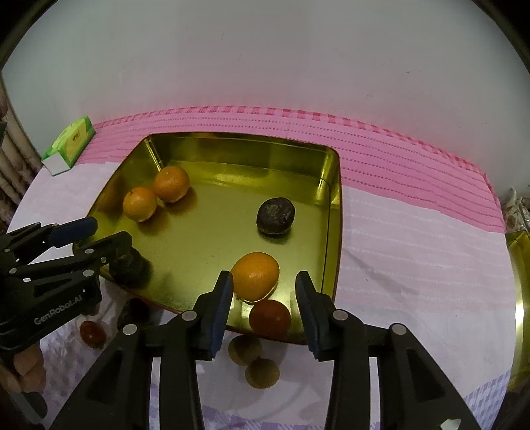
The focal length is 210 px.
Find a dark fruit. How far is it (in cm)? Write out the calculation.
Pixel: (275, 218)
Opposite edges: (275, 197), (275, 235)
Size in pixels = 235 - 197 = 38 px
Actual size ~ 3.3 cm
Distance = focal length * actual size / size in pixels = 210 * 3.3 / 38 = 18.2 cm
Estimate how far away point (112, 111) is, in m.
0.347
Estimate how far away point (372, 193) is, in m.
0.218
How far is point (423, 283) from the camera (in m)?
0.158
